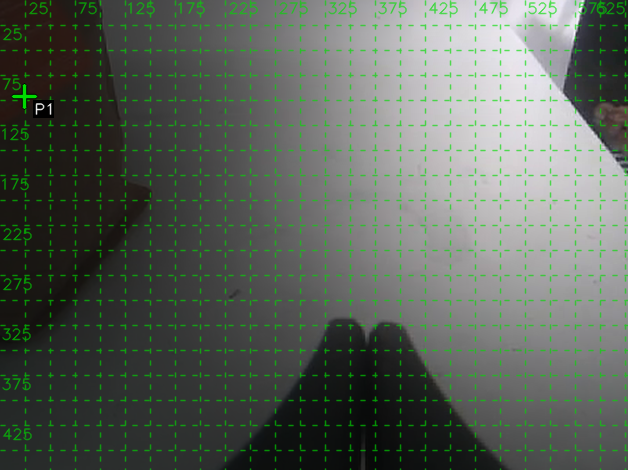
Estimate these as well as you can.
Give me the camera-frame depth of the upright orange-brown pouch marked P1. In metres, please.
around 0.292 m
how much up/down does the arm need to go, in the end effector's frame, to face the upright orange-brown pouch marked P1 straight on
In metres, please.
0.007 m up
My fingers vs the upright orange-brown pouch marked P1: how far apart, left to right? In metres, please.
0.143 m to the left
